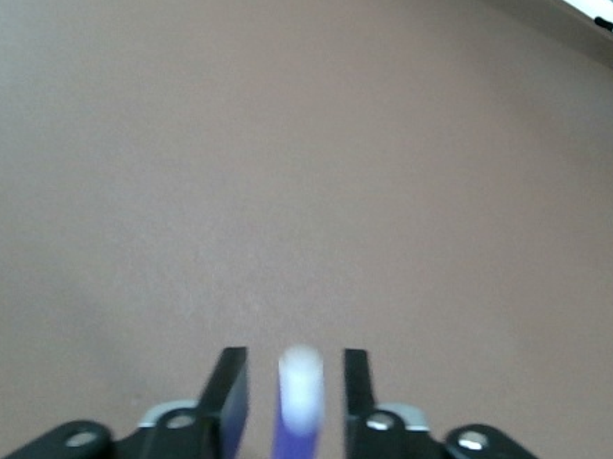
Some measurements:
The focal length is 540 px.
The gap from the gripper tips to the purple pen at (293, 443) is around 2.5 cm.
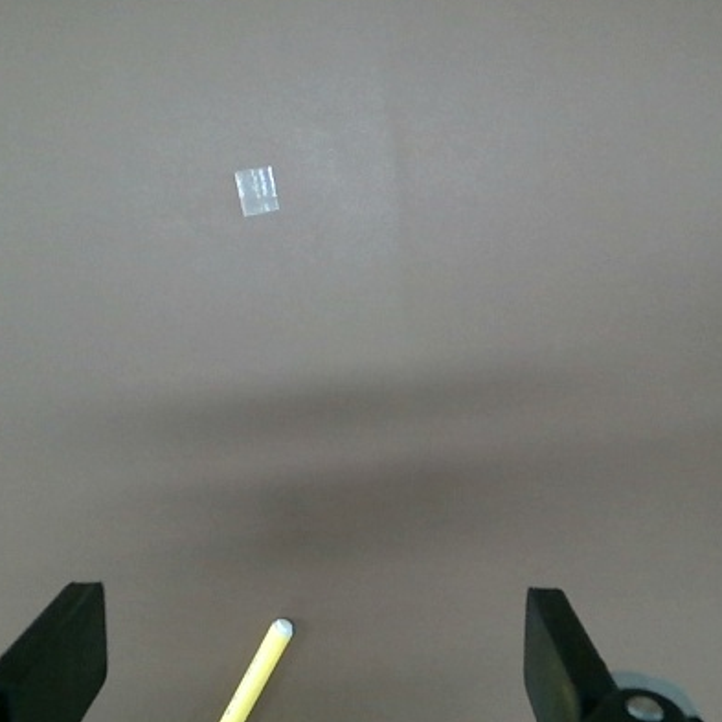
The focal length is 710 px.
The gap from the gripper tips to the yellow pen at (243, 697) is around 38.5 cm.
